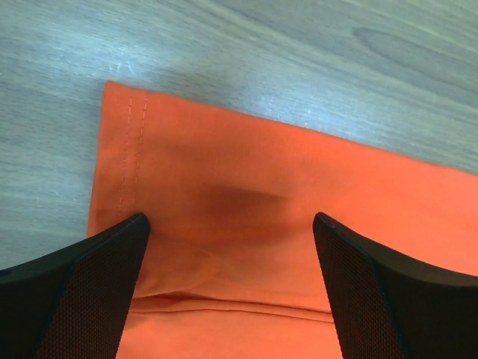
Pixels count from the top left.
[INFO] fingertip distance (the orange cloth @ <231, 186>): 18 millimeters.
